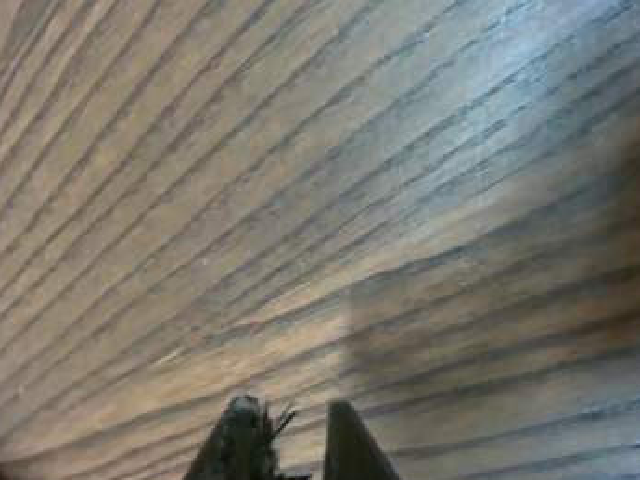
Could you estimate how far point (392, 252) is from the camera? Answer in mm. 119 mm.
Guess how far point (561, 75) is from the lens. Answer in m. 0.098 m.
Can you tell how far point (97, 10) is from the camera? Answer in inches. 5.6 in.
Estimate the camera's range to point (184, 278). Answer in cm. 14.7 cm.
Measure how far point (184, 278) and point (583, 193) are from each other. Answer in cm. 9.1 cm.
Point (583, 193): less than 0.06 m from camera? No.
